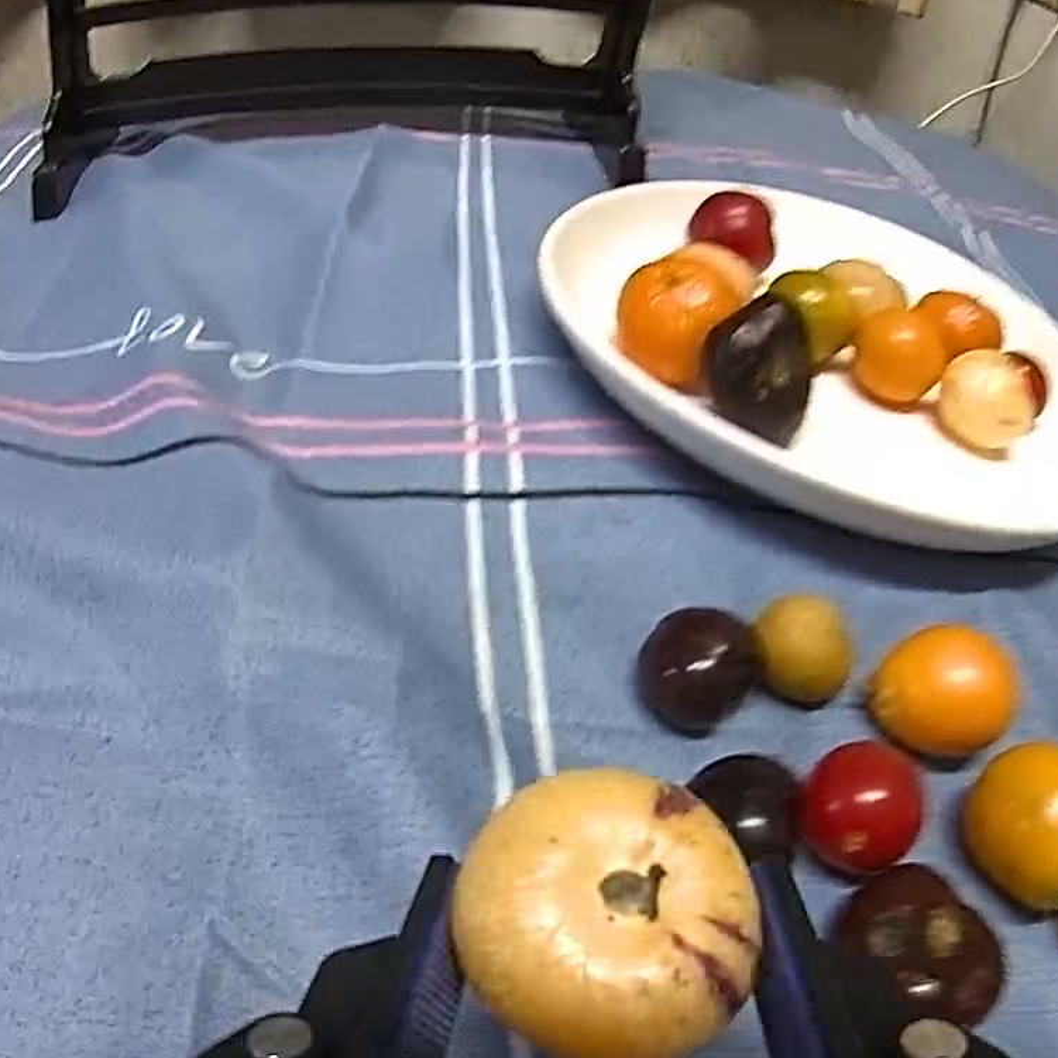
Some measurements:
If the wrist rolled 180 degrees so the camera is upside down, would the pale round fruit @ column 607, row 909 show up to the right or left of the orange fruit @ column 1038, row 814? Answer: right
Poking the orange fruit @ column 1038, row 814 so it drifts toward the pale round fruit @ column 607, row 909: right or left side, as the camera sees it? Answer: right
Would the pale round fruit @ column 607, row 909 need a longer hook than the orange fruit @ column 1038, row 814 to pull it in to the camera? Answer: no
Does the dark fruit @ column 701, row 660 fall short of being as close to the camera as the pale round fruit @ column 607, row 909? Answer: yes
